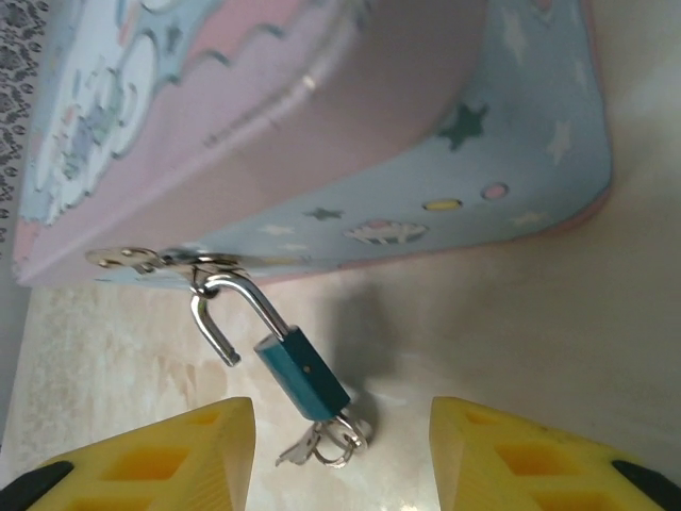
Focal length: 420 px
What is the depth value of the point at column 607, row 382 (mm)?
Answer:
79 mm
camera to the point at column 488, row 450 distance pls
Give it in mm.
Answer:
67 mm
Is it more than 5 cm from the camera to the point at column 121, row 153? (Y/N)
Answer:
Y
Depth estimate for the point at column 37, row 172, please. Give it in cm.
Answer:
13.2 cm
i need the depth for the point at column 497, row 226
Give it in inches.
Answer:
3.3 in
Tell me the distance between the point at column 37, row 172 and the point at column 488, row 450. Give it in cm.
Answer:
14.8 cm
